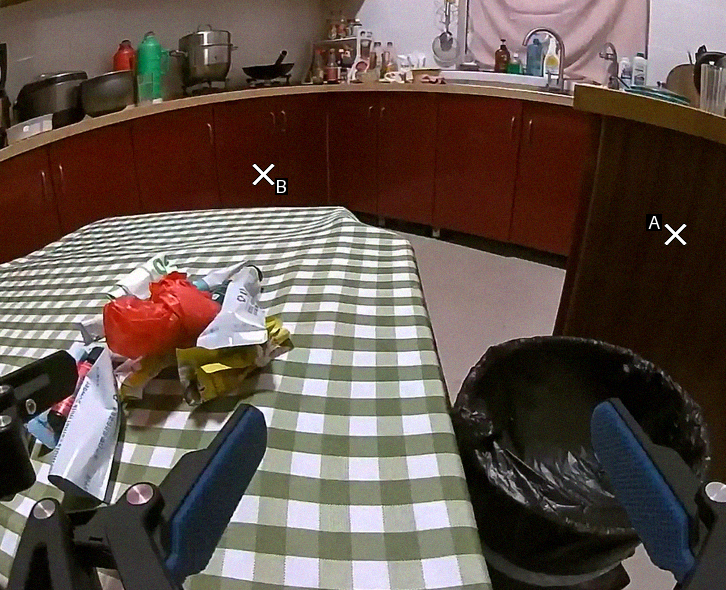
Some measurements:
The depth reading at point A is 0.42 meters.
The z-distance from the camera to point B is 1.79 meters.
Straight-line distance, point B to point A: 1.70 meters.
